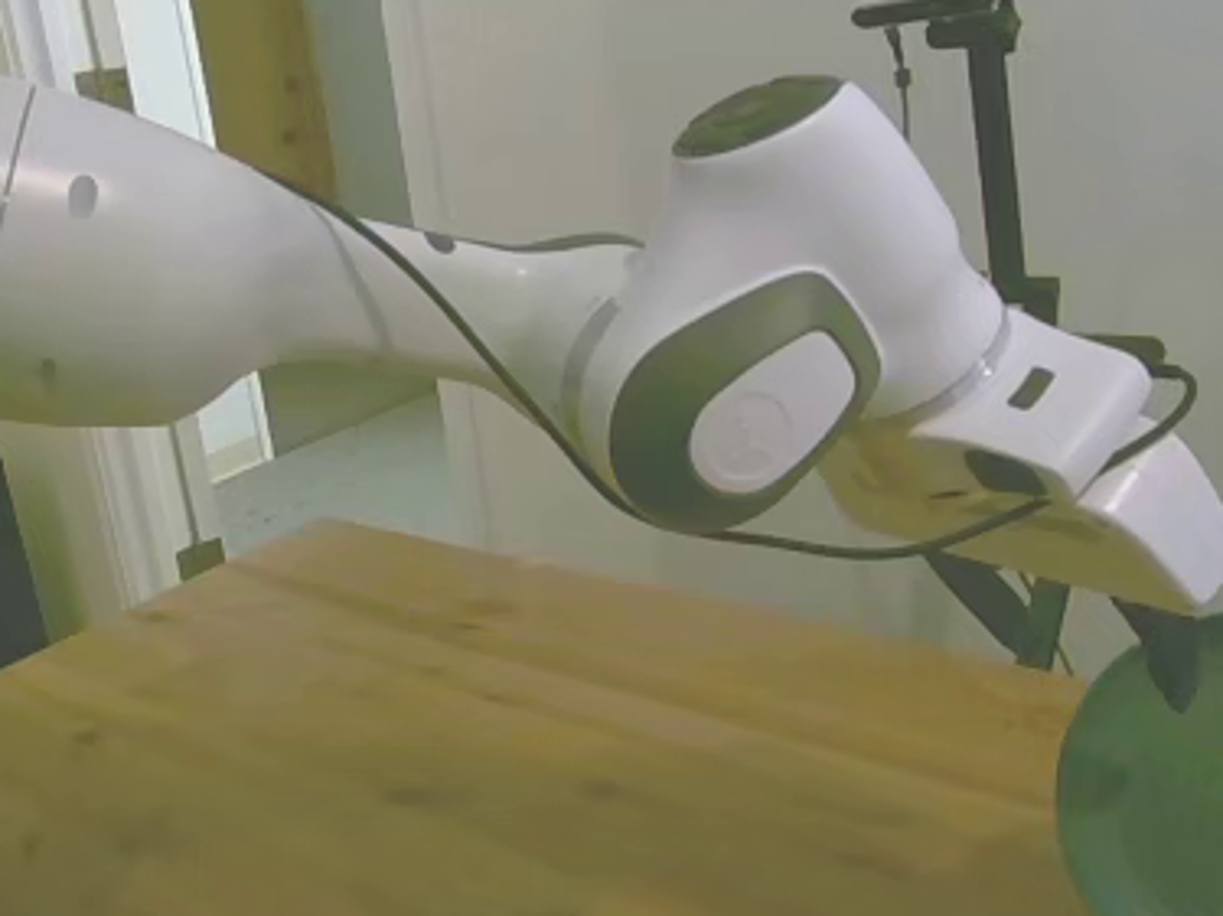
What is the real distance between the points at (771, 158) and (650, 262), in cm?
5.8
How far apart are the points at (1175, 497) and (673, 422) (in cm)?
19.7
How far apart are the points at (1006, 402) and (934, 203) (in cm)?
8.3
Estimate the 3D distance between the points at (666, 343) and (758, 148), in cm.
7.7
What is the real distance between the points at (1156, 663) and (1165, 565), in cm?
10.3
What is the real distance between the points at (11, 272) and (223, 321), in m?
0.068
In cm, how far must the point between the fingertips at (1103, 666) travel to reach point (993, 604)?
5.7
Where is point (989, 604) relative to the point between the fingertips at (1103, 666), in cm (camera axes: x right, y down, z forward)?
-5.0, -2.7, 1.6
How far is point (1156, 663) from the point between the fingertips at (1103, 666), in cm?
6.5
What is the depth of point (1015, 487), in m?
0.492
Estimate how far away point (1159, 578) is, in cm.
49.0
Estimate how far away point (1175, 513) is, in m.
0.483
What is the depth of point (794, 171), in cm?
46.1
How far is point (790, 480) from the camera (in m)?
0.474
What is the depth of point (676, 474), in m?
0.463
